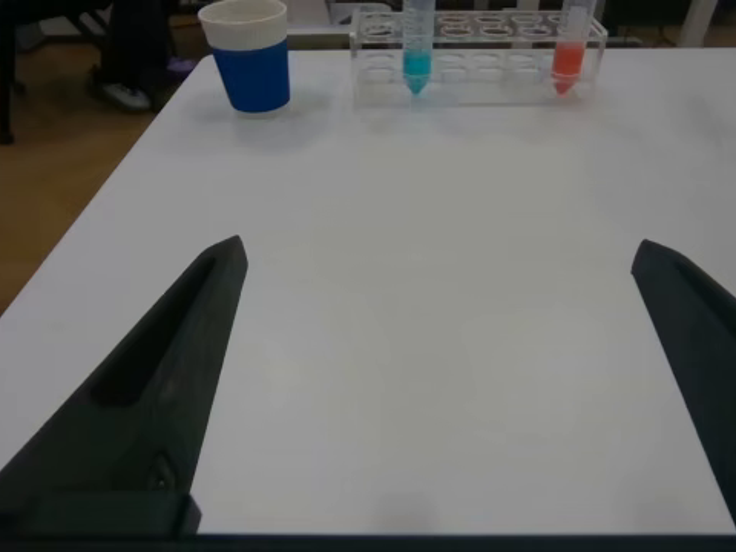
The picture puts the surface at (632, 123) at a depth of 458 mm.
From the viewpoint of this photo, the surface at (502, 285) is 311 mm away.
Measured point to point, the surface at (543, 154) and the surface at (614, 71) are 221 mm apart.
